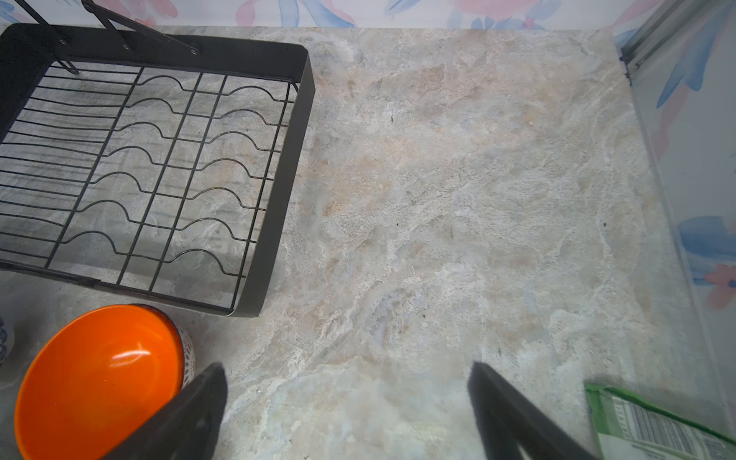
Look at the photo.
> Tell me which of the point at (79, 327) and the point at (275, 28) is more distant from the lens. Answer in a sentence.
Checking the point at (79, 327) against the point at (275, 28), the farther from the camera turns out to be the point at (275, 28).
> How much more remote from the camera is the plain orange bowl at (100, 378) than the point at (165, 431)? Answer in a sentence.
Relative to the camera, the plain orange bowl at (100, 378) is deeper than the point at (165, 431) by 16 centimetres.
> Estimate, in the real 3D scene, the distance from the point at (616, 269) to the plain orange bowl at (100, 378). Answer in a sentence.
The straight-line distance between the point at (616, 269) and the plain orange bowl at (100, 378) is 51 centimetres.
